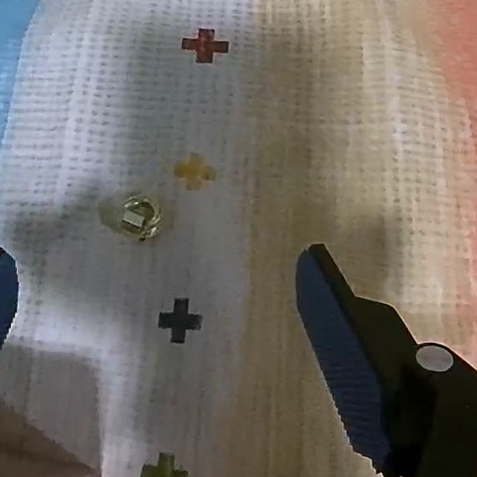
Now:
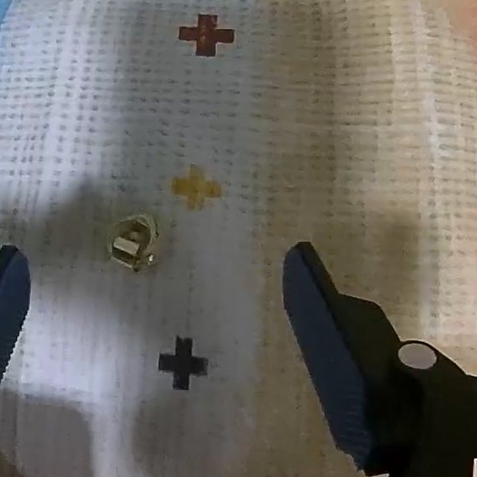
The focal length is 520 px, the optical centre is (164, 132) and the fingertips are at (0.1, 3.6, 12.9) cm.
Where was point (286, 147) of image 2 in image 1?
[271, 140]
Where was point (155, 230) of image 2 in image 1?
[158, 207]
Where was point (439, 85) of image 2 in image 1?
[403, 91]
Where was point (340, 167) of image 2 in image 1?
[315, 157]
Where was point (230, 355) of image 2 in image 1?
[221, 311]
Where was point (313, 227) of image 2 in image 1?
[293, 208]
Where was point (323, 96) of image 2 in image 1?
[302, 99]
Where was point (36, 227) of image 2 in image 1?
[54, 205]
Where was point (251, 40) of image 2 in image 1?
[243, 51]
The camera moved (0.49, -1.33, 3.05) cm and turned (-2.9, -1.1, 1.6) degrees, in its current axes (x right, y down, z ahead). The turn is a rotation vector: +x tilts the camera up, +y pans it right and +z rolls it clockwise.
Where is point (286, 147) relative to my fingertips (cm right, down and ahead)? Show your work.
In image 1: (271, 140)
Lens distortion: small
Corrected for the turn = (271, 140) rotated by (2.9, 1.1, -1.6) degrees = (281, 111)
Shift in y = 111 − 147 = -36 px
Pixels from centre = 111 − 132 = -21 px
Depth = (focal length × move down − pixels from centre × move ahead) ÷ shift = (520 × (-1.33) − (-21) × 3.05) ÷ (-36) = (-691.6 − (-64.05)) ÷ (-36) = -627.55 ÷ (-36) = 17.4 cm
Right of the camera = (x − centre x) × depth ÷ focal length = (286 − 164) × 17.4 ÷ 520 = 4.1 cm
Down from the camera = (y − centre y) × depth ÷ focal length = (147 − 132) × 17.4 ÷ 520 = 0.5 cm
Offset = (right, down, depth) − fingertips = (4.1, 0.5, 17.4) − (0.1, 3.6, 12.9) = (4.0, -3.1, 4.5) cm
Between the fingers? no
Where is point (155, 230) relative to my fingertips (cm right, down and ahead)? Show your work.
In image 1: (158, 207)
Lens distortion: small
Corrected for the turn = (158, 207) rotated by (2.9, 1.1, -1.6) degrees = (170, 180)
Shift in y = 180 − 230 = -50 px
Pixels from centre = 180 − 132 = 48 px
Depth = (focal length × move down − pixels from centre × move ahead) ÷ shift = (520 × (-1.33) − 48 × 3.05) ÷ (-50) = (-691.6 − 146.4) ÷ (-50) = -838 ÷ (-50) = 16.8 cm
Right of the camera = (x − centre x) × depth ÷ focal length = (155 − 164) × 16.8 ÷ 520 = -0.3 cm
Down from the camera = (y − centre y) × depth ÷ focal length = (230 − 132) × 16.8 ÷ 520 = 3.2 cm
Offset = (right, down, depth) − fingertips = (-0.3, 3.2, 16.8) − (0.1, 3.6, 12.9) = (-0.4, -0.4, 3.9) cm
Between the fingers? no
